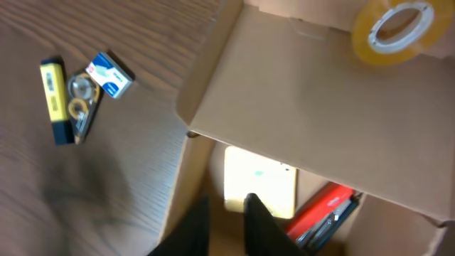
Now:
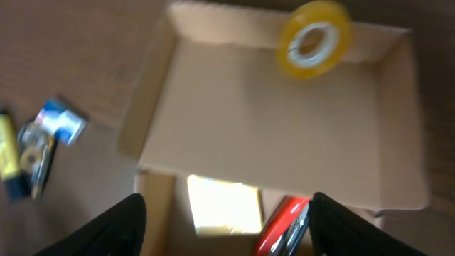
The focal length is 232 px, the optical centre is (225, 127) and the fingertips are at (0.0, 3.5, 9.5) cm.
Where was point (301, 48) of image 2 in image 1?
[382, 31]
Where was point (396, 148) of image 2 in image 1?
out of view
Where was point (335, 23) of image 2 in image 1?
[435, 3]
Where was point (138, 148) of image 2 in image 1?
[192, 111]
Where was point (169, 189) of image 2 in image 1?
[207, 155]
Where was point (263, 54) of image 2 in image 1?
[333, 35]
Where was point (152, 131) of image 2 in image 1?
[207, 95]
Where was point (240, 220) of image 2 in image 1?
[272, 200]
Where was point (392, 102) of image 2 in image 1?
out of view
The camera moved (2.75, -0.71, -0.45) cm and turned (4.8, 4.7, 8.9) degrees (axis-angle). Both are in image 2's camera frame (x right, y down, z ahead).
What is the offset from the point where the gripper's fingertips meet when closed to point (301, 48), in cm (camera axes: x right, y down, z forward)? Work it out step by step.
Match in image 1: (382, 31)
Lens distortion: small
Corrected for the turn = (382, 31) rotated by (-4.8, -4.7, -8.9) degrees = (338, 37)
Disparity in x = 338 - 301 = 37 px
Pixels from centre = 338 - 225 = 113 px
Depth = (focal length * move right - pixels from centre * move ahead) / disparity = (232 * 2.75 - 113 * (-0.45)) / 37 = (638 - (-50.85)) / 37 = 688.85 / 37 = 18.6 cm
Right of the camera = (x - centre x) * depth / focal length = (301 - 225) * 18.6 / 232 = 6.1 cm
Down from the camera = (y - centre y) * depth / focal length = (48 - 127) * 18.6 / 232 = -6.3 cm
From the fingertips = (right, down, depth) - fingertips = (6.1, -6.3, 18.6) - (0.0, 3.5, 9.5) = (6.1, -9.8, 9.1) cm
Would closing now pinch that exact spot? no
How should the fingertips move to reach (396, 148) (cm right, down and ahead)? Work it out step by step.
Match in image 1: out of view, so can't triangulate
Depth ~ 16.0 cm
Right of the camera ~ 12.0 cm
Down from the camera ~ 1.5 cm
From the fingertips = (right, down, depth) - fingertips = (12.0, 1.5, 16.0) - (0.0, 3.5, 9.5) = (12.0, -2.0, 6.5) cm
Would closing now pinch that exact spot? no
